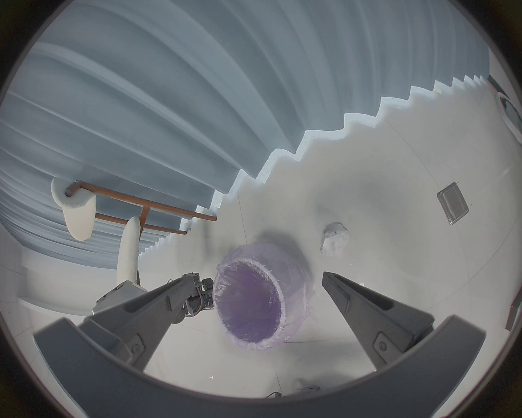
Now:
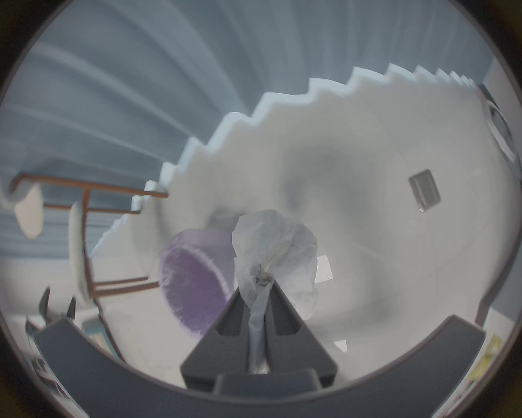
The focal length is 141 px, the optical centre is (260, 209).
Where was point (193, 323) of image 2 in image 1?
[240, 332]
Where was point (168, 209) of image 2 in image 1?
[215, 232]
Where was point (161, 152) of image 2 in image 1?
[214, 182]
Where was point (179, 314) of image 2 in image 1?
[227, 323]
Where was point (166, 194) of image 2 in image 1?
[215, 218]
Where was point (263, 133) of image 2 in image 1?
[305, 167]
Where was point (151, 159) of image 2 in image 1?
[205, 187]
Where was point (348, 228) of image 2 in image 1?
[385, 249]
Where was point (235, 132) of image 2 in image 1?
[280, 165]
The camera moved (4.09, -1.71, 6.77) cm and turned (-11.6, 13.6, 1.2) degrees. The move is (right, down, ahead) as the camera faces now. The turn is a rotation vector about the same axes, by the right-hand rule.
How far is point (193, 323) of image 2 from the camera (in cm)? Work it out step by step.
Same point in image 1: (240, 332)
Lens distortion: too large to triangulate
Depth by eye: about 25.4 cm
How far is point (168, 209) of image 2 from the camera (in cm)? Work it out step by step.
Same point in image 1: (215, 232)
Lens distortion: too large to triangulate
Depth by eye: about 63.1 cm
